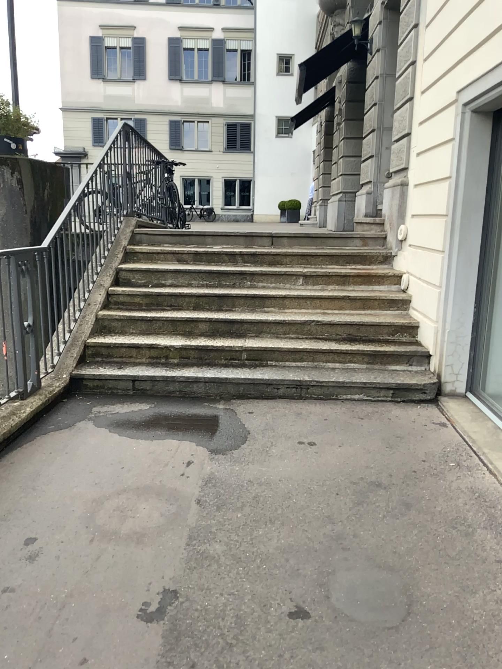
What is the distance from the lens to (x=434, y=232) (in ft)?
14.9

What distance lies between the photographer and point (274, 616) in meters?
1.94

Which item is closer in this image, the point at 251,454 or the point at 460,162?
the point at 251,454

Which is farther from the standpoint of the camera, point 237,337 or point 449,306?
point 237,337

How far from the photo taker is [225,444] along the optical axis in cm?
333

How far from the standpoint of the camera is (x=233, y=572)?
7.13 feet

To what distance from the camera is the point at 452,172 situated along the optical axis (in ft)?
13.5

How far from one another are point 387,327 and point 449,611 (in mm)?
3135

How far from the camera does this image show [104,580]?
2111 mm

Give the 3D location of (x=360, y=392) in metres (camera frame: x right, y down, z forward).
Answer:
(0.86, 0.50, 4.30)

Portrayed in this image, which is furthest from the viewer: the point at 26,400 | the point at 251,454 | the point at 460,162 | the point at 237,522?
the point at 460,162

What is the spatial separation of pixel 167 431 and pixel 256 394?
3.00 feet

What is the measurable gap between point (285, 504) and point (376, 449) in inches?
34.8

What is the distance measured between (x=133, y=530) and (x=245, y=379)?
75.7 inches

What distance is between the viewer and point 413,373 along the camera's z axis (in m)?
4.27

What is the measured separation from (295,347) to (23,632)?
3081 mm

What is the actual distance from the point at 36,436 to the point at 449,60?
13.0ft

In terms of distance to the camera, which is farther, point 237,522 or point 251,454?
point 251,454

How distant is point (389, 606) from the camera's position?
199 cm

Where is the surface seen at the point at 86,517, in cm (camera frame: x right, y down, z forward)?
(-75, 87, 255)

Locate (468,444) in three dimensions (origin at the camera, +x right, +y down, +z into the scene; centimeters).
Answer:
(133, 71, 339)

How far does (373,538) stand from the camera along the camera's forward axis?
240 centimetres

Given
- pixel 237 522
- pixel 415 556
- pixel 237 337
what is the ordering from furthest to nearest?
pixel 237 337 → pixel 237 522 → pixel 415 556
